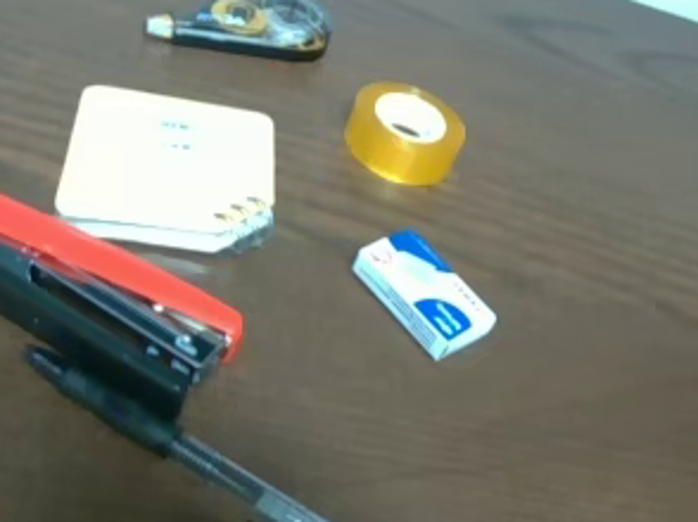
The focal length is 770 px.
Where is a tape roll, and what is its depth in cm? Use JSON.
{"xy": [407, 131], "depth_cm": 36.2}
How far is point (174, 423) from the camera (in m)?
0.240
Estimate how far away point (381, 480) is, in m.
0.257
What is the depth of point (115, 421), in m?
0.235
